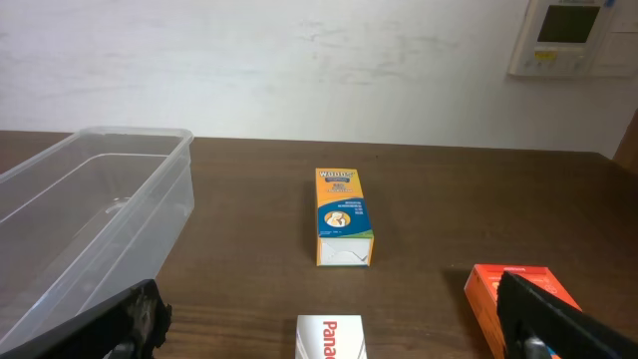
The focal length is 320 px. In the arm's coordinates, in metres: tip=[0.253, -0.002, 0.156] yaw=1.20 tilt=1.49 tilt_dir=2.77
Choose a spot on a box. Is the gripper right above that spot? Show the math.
Box: at (344, 227)
Spot straight below the gripper: below the picture
Offset right in the picture: about 0.032 m
Offset up in the picture: about 0.201 m
Picture right, in the arm's axes = (cos(yaw), sin(yaw)) = (cos(1.20), sin(1.20)) = (0.362, 0.932)
Picture up, in the arm's axes = (-sin(yaw), cos(yaw)) = (-0.932, 0.362)
Move = offset right * picture right + offset up * picture up = 0.032 * (0.362, 0.932) + 0.201 * (-0.932, 0.362) = (-0.176, 0.103) m
Target = tip + move = (0.253, -0.002) + (-0.176, 0.103) = (0.077, 0.101) m
Distance to move = sqrt((-0.176)^2 + 0.103^2) = 0.204 m
Lined up (within 0.02 m)? 0.204 >= 0.02, so no
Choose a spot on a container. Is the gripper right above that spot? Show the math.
Container: at (96, 197)
Spot straight below the gripper: below the picture
Offset right in the picture: about -0.270 m
Offset up in the picture: about 0.267 m
Picture right, in the arm's axes = (cos(yaw), sin(yaw)) = (cos(1.20), sin(1.20)) = (0.362, 0.932)
Picture up, in the arm's axes = (-sin(yaw), cos(yaw)) = (-0.932, 0.362)
Move = offset right * picture right + offset up * picture up = -0.270 * (0.362, 0.932) + 0.267 * (-0.932, 0.362) = (-0.347, -0.155) m
Target = tip + move = (0.253, -0.002) + (-0.347, -0.155) = (-0.094, -0.157) m
Distance to move = sqrt((-0.347)^2 + (-0.155)^2) = 0.380 m
Lined up (within 0.02 m)? 0.380 >= 0.02, so no
